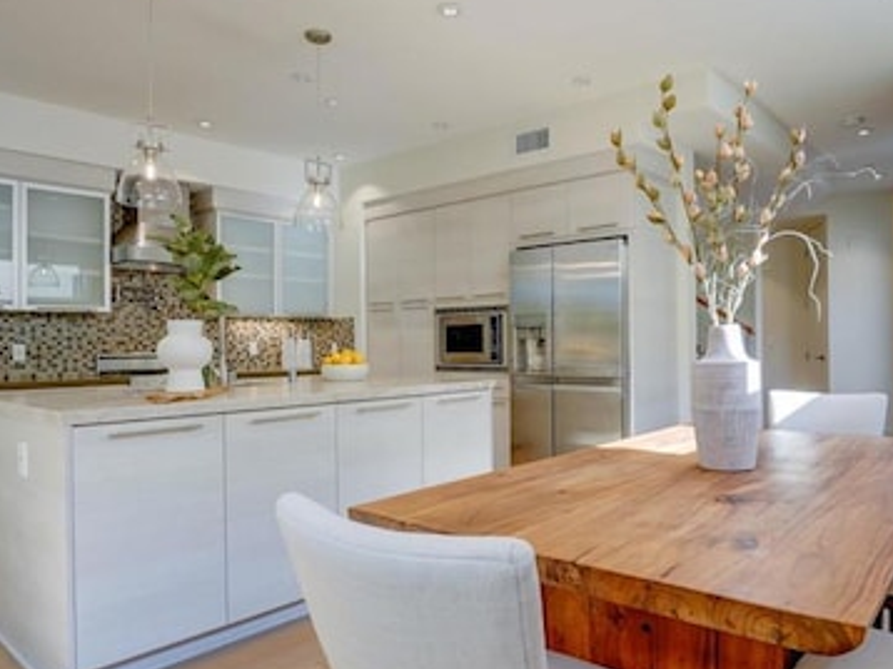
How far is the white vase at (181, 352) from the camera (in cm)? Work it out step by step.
Endpoints: (184, 319), (184, 395)
Real span: about 28.1 cm
Span in the image = 395 - 319 = 76 px
Focal length: about 670 px
Distance from the camera = focal length * real span / span in the image = 670 * 28.1 / 76 = 247.7 cm
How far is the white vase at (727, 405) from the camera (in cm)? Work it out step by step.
Endpoints: (728, 323), (727, 471)
Real span: about 36.4 cm
Span in the image = sqrt((728 - 727)^2 + (471 - 323)^2) = 148 px
Distance from the camera = focal length * real span / span in the image = 670 * 36.4 / 148 = 164.8 cm
